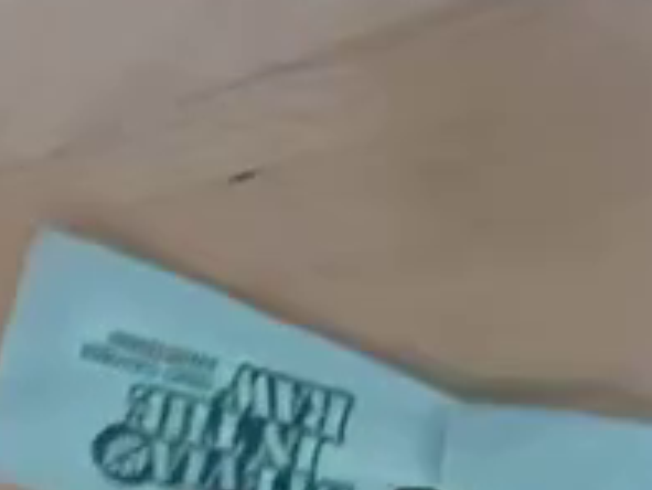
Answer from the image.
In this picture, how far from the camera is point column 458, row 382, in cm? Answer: about 13.3 centimeters
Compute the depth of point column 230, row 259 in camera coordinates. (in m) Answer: about 0.133 meters
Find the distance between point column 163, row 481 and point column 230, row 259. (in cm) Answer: about 3.2 centimeters
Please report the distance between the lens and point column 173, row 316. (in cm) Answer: about 13.5 centimeters
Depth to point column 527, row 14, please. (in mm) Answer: about 125 millimeters
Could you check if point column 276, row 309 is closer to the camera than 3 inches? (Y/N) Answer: N
